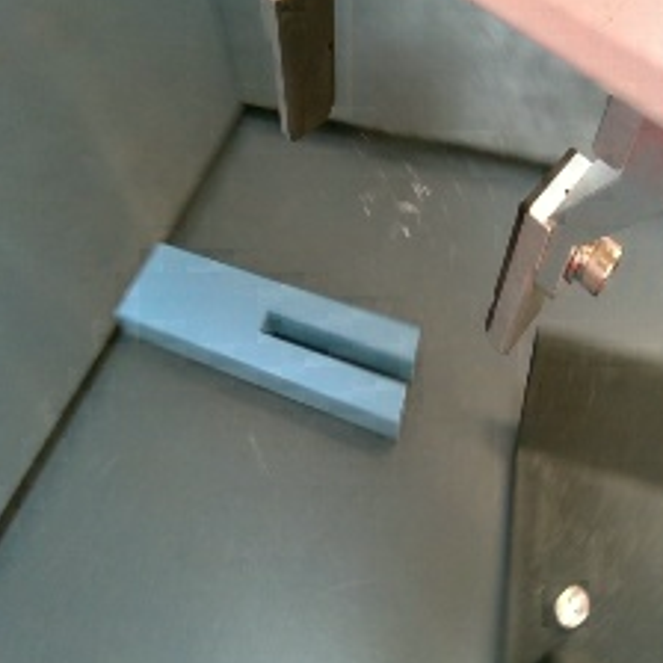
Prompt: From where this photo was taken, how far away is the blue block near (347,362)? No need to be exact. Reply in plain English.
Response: I'd say 23 centimetres.

